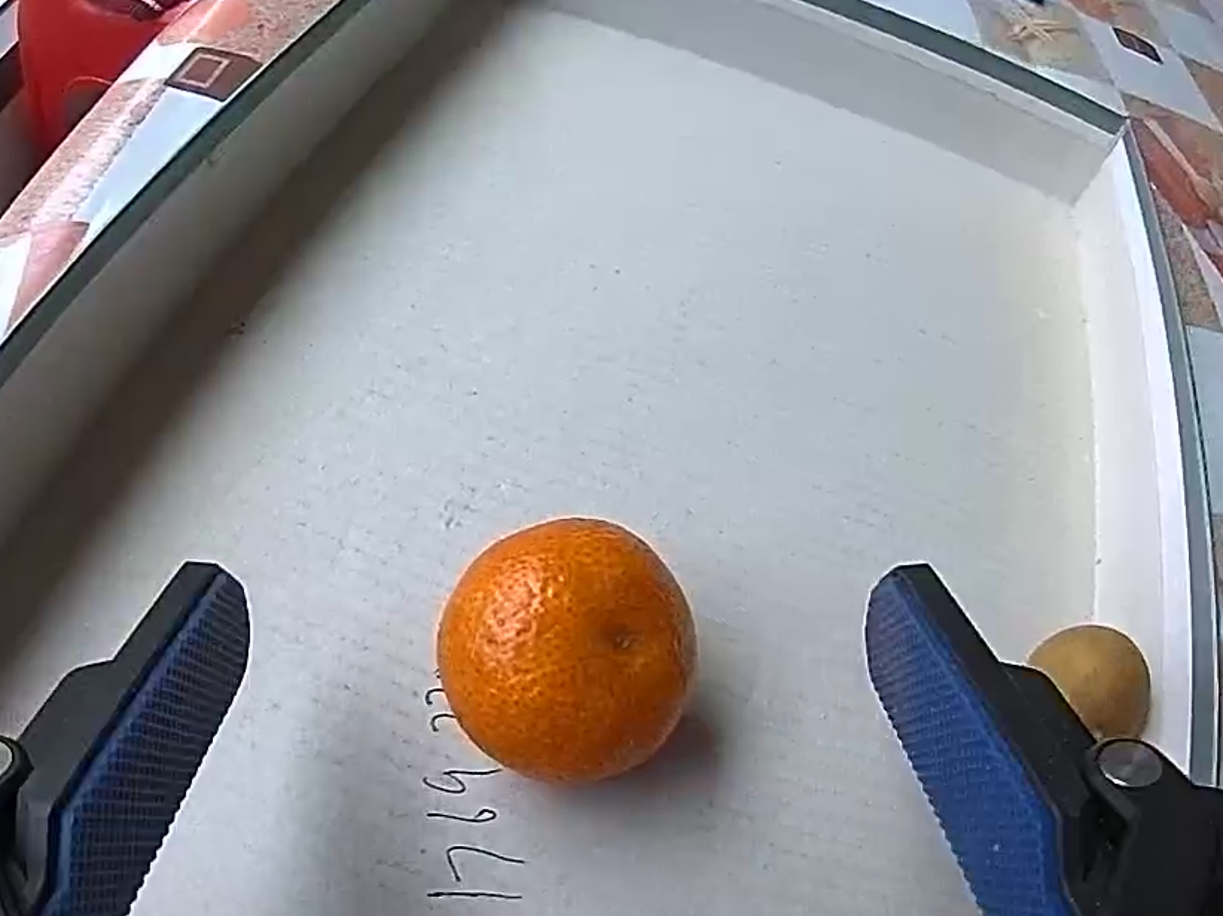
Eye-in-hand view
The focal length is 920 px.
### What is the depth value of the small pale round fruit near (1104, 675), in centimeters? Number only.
13.3

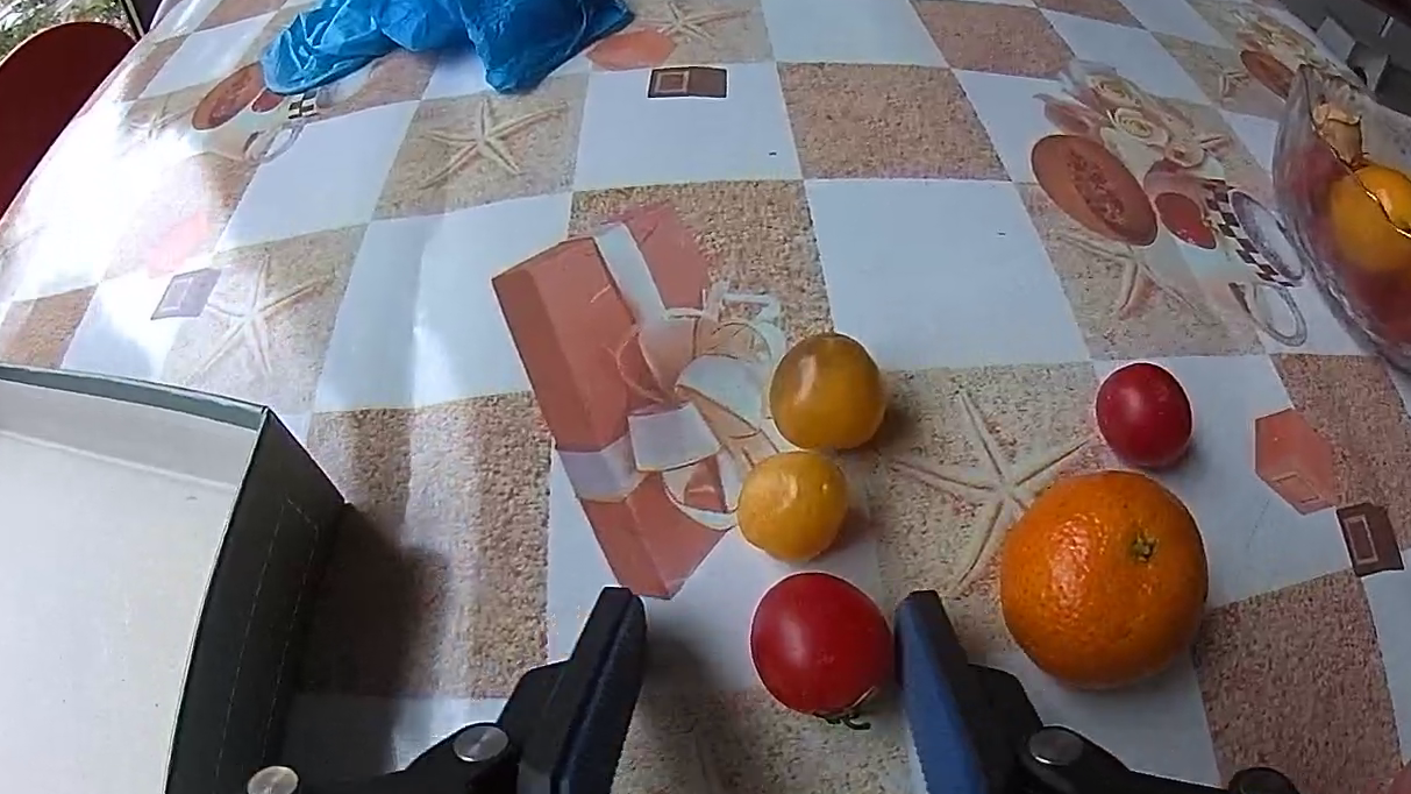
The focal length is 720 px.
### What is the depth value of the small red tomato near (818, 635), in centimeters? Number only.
11.0

